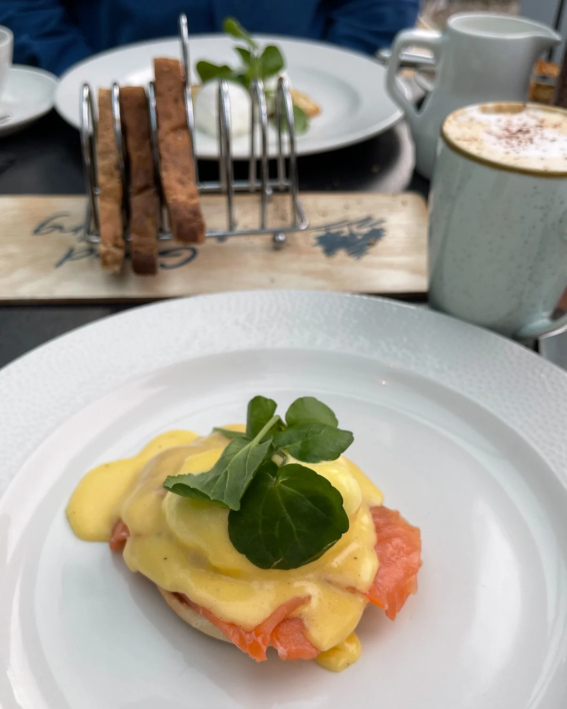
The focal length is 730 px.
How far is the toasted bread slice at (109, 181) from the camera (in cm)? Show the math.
Edges: (108, 89), (112, 273)
Actual span ≈ 11.6 cm
Span in the image = √((112 - 108)² + (273 - 89)²) = 184 px
Distance from the camera = focal length · actual span / span in the image = 730 · 11.6 / 184 = 46.0 cm
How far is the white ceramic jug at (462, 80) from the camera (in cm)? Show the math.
Edges: (414, 149), (558, 34)
Actual span ≈ 12.9 cm
Span in the image = √((558 - 414)² + (149 - 34)²) = 184 px
Distance from the camera = focal length · actual span / span in the image = 730 · 12.9 / 184 = 51.2 cm
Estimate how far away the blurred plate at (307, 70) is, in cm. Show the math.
Edges: (54, 105), (397, 105)
Actual span ≈ 30.8 cm
Span in the image = 397 - 54 = 343 px
Distance from the camera = focal length · actual span / span in the image = 730 · 30.8 / 343 = 65.6 cm
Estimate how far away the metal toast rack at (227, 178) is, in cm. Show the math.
Edges: (226, 20), (226, 239)
Actual span ≈ 14.9 cm
Span in the image = 239 - 20 = 219 px
Distance from the camera = focal length · actual span / span in the image = 730 · 14.9 / 219 = 49.7 cm
